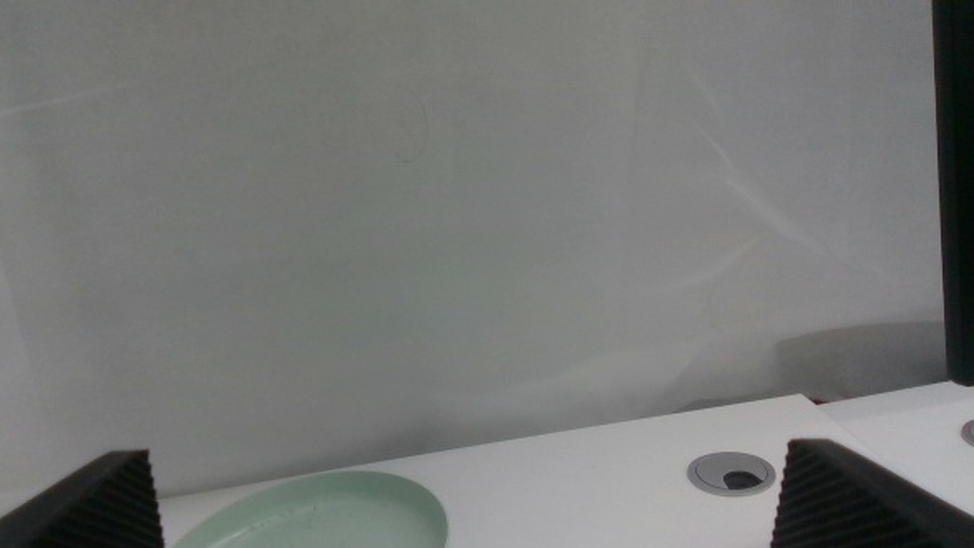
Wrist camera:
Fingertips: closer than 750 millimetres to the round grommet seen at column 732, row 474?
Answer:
yes
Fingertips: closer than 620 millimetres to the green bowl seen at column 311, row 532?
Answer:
yes
